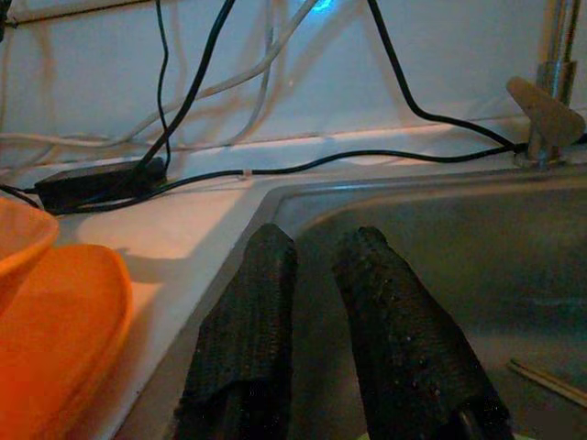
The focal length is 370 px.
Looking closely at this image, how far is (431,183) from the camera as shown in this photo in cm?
32.5

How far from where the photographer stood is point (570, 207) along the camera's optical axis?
0.30m

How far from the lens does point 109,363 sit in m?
0.16

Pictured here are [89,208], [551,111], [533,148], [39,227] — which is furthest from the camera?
[89,208]

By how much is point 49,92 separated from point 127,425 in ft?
1.41

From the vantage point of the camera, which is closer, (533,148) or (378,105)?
(533,148)

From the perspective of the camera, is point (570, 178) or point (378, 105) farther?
point (378, 105)

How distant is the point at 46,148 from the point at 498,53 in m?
0.52

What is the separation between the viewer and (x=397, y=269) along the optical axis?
0.253 ft

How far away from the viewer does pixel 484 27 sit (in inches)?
12.97

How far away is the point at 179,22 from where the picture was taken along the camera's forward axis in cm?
36.7

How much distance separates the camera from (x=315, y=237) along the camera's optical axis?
288 mm

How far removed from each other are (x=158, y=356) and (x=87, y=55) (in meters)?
0.37

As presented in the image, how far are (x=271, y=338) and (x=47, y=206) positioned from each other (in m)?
0.44

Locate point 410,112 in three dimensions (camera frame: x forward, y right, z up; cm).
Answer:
(37.6, 12.1, 10.5)

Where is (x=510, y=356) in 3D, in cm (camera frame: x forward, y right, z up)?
(34.0, 20.4, -13.2)

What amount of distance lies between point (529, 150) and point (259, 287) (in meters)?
0.35

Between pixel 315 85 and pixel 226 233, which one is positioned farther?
pixel 315 85

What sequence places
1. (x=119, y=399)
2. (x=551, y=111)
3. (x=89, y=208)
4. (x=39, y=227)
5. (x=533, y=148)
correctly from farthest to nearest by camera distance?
(x=89, y=208) → (x=533, y=148) → (x=551, y=111) → (x=39, y=227) → (x=119, y=399)

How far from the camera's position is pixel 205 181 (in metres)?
0.43

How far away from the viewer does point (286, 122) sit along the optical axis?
0.41m

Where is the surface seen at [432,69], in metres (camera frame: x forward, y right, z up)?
(0.351, 0.134, 0.140)

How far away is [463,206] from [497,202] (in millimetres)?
28
